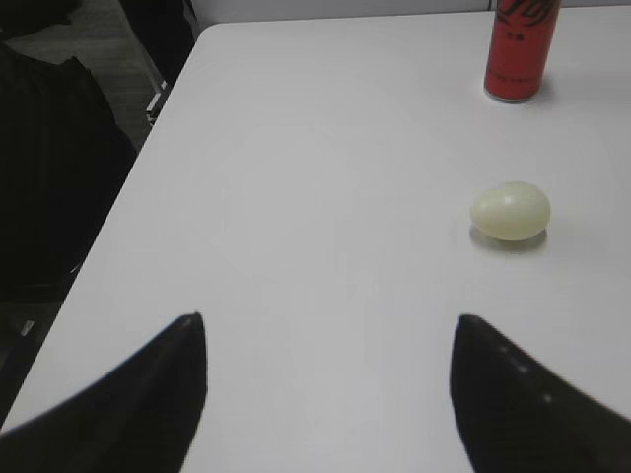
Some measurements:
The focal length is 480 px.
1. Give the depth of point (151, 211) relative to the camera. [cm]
Around 43.9 centimeters.
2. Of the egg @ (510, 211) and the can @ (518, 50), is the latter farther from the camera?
Yes.
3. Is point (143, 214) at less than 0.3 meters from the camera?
No.
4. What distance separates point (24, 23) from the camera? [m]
Around 2.071 meters.
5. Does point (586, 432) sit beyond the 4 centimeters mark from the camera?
Yes.
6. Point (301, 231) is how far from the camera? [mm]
Around 410 millimeters.
